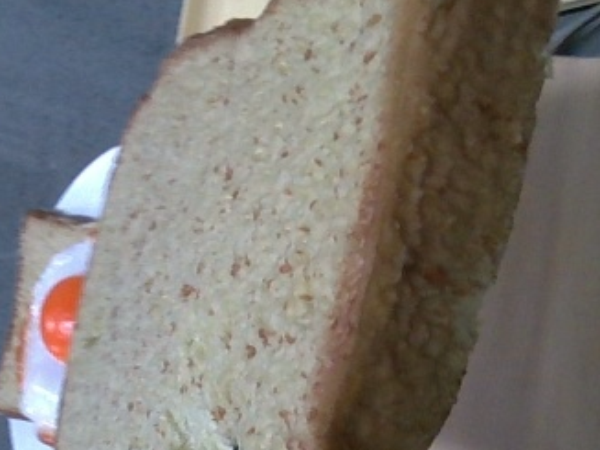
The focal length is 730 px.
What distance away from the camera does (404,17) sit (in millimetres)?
79

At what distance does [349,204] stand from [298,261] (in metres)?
0.01

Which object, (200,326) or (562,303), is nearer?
(200,326)

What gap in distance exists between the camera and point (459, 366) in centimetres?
7.8

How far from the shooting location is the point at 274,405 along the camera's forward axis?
0.273 feet

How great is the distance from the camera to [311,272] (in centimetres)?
8.3

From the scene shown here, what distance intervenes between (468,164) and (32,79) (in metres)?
0.52

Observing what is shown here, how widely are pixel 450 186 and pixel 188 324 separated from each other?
56mm

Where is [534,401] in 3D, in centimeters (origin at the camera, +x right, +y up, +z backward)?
(6.7, -5.1, -21.6)

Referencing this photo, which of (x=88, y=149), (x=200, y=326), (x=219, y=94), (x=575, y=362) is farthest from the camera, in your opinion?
(x=88, y=149)

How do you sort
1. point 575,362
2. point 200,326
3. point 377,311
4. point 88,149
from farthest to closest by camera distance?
1. point 88,149
2. point 575,362
3. point 200,326
4. point 377,311

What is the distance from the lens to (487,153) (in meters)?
0.08

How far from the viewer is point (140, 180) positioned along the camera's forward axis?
0.17 metres

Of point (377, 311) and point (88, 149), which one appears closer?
point (377, 311)

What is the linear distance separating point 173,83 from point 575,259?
0.414 ft

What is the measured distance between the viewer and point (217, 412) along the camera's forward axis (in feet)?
0.33

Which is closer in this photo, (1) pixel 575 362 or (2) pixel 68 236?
(1) pixel 575 362

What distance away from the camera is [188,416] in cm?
10.8

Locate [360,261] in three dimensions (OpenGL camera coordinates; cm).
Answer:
(0.6, -0.4, -7.5)

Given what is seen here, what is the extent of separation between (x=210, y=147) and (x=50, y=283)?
8.91 inches

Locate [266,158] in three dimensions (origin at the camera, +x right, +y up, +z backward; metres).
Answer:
(-0.005, 0.009, -0.106)

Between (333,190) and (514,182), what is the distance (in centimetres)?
1.9

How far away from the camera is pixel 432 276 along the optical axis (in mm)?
76
